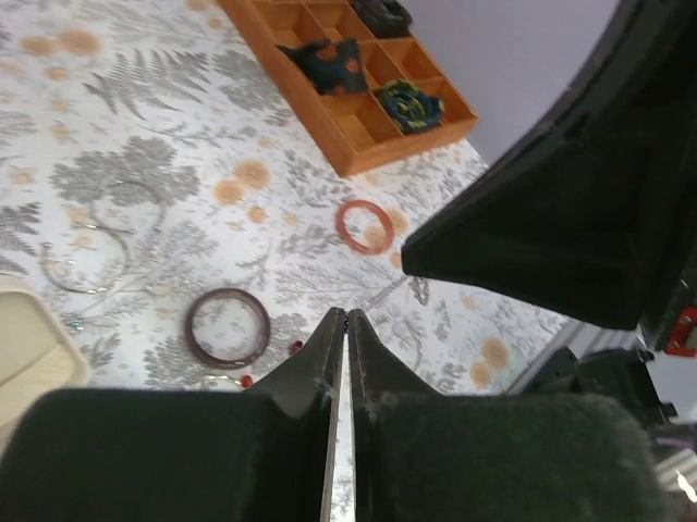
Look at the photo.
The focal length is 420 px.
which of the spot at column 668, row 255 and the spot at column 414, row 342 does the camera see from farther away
spot at column 414, row 342
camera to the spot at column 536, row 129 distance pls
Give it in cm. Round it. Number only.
13
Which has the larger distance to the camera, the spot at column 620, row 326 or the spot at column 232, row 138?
spot at column 232, row 138
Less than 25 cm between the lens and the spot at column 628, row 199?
yes
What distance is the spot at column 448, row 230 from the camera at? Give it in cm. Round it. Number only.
15
